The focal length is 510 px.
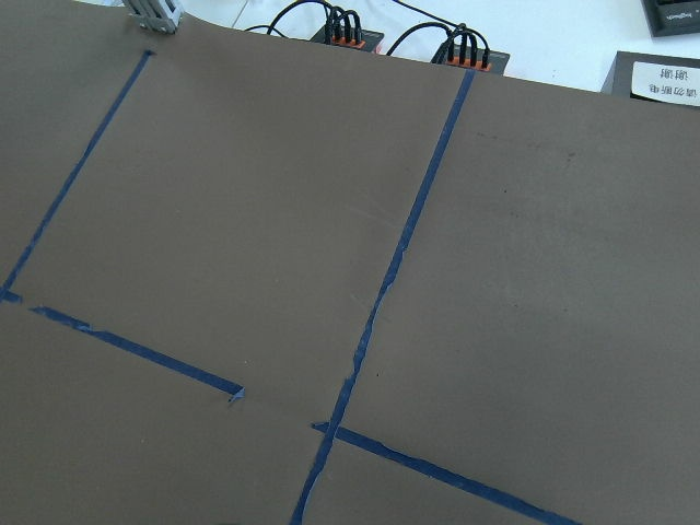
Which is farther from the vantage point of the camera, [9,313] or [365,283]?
[9,313]

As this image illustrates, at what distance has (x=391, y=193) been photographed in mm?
513

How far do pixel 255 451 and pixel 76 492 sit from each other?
0.556 ft

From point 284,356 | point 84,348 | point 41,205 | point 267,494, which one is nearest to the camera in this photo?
point 267,494

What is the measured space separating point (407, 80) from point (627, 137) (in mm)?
232

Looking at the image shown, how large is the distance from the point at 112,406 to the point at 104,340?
67 mm

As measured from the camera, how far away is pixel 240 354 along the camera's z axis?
0.476 m

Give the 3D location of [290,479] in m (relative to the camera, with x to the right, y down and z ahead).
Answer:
(-0.052, 0.185, 0.427)

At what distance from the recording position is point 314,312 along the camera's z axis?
1.573 ft

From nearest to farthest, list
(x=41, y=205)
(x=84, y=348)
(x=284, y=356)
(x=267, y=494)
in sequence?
(x=267, y=494)
(x=284, y=356)
(x=84, y=348)
(x=41, y=205)

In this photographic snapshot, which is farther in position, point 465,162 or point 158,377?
point 465,162

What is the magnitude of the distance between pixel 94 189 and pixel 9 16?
364mm

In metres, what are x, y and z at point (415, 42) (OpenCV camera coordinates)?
(0.085, -0.293, 0.677)

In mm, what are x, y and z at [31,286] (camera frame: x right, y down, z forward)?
(-345, 27, 544)

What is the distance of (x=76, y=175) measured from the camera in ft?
1.941

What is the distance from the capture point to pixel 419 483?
41.0 cm

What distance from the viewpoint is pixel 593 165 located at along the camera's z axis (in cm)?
48.7

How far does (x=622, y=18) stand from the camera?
2.180 feet

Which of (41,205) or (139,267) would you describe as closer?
(139,267)

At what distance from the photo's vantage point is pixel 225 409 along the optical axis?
18.05 inches

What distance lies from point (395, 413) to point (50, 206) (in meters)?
0.454

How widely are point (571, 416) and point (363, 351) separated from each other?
180 millimetres

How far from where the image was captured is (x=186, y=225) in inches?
21.25
